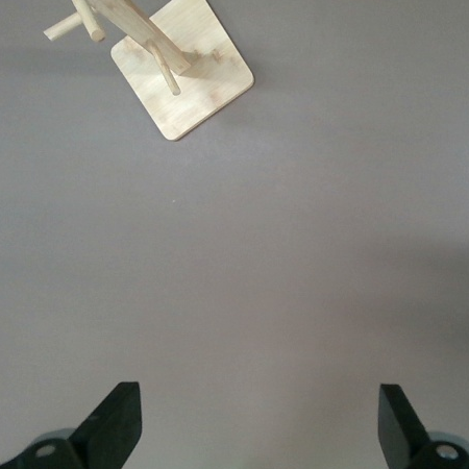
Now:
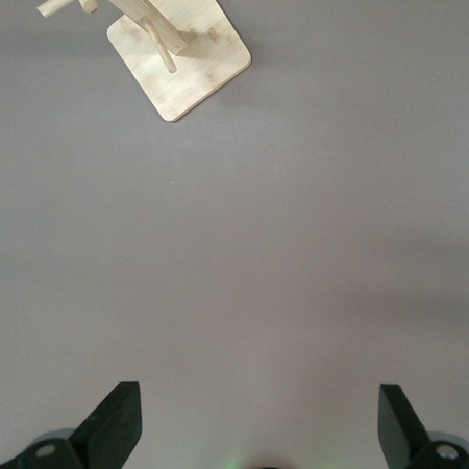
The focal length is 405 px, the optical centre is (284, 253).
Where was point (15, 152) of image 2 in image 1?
[15, 168]
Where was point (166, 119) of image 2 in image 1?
[168, 138]
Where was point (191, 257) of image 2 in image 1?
[190, 276]
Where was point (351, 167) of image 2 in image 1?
[352, 188]
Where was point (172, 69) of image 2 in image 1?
[176, 91]
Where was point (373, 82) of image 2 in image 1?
[375, 105]
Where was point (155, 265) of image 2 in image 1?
[154, 283]
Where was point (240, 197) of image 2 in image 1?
[240, 216]
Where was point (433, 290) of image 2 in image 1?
[433, 311]
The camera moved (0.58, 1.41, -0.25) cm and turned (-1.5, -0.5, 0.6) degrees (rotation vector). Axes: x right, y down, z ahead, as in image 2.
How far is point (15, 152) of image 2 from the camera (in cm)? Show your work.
Same point in image 1: (15, 168)
Lens distortion: small
With the camera's turn undone = (15, 168) rotated by (1.5, 0.5, -0.6) degrees = (18, 160)
Parallax in y = 160 − 152 = 8 px, too small to triangulate
Depth by eye ≈ 64.8 cm
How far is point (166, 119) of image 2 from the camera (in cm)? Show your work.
Same point in image 1: (168, 138)
Lens distortion: small
With the camera's turn undone = (168, 138) rotated by (1.5, 0.5, -0.6) degrees = (170, 128)
Parallax in y = 128 − 119 = 9 px, too small to triangulate
Depth by eye ≈ 60.9 cm
